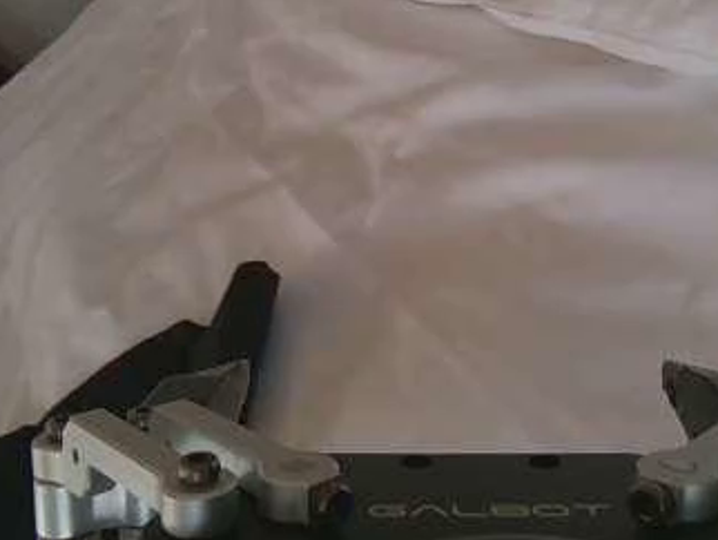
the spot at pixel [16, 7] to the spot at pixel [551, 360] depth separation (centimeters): 279.7
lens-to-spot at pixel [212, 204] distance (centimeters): 71.8
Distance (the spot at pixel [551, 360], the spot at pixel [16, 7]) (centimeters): 326.4
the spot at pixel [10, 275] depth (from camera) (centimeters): 88.1
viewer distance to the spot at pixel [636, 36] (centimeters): 43.5
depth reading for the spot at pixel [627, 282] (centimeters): 40.5
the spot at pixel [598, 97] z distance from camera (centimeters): 48.4
